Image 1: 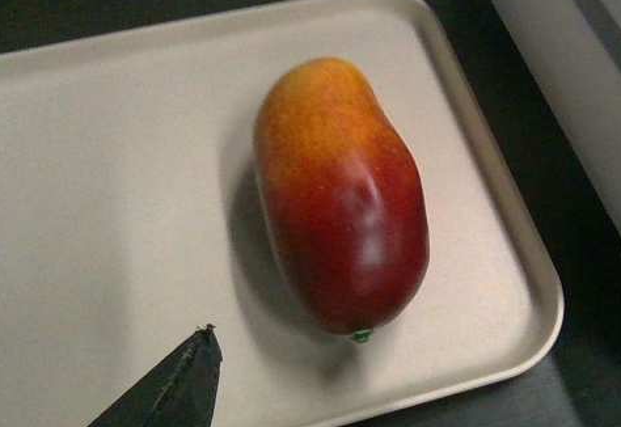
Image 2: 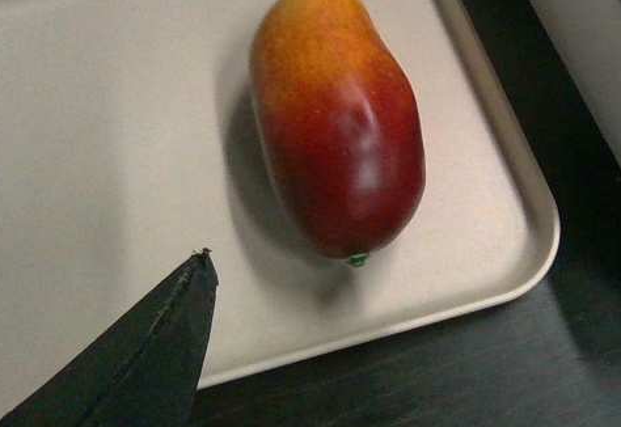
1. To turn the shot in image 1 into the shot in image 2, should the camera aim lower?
yes
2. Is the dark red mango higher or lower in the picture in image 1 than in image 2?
lower
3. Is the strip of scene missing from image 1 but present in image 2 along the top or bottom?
bottom
